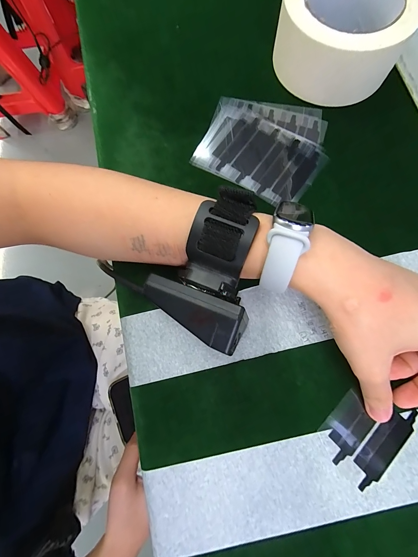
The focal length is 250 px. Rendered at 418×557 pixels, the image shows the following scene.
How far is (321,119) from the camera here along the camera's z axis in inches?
8.83

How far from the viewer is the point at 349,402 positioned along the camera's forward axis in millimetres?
181

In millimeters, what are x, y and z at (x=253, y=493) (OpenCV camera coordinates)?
(30, 141, 175)

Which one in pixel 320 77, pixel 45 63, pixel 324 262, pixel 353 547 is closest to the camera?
pixel 324 262

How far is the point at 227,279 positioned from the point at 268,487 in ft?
0.461

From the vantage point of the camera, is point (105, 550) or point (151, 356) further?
point (105, 550)

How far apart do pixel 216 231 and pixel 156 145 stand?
0.491 feet

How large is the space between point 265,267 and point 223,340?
0.053 meters

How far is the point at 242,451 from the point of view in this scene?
181 mm

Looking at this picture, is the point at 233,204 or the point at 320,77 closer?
the point at 233,204

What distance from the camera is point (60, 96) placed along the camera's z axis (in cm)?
102.6

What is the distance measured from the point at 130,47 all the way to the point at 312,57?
8.06 inches

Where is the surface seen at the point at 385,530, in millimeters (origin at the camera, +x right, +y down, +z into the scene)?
(114, 161, 168)

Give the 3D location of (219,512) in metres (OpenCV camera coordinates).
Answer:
(0.008, 0.151, 0.175)

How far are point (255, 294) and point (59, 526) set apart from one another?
1.038ft

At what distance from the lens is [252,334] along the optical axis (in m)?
0.194

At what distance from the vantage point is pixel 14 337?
270 millimetres

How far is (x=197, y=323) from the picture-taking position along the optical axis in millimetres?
161

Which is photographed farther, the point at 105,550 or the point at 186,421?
the point at 105,550

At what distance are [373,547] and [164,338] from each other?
191 millimetres

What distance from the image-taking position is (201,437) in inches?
7.37

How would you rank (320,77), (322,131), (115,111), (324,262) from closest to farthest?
1. (324,262)
2. (320,77)
3. (322,131)
4. (115,111)

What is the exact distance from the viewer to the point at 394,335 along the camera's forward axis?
135 millimetres
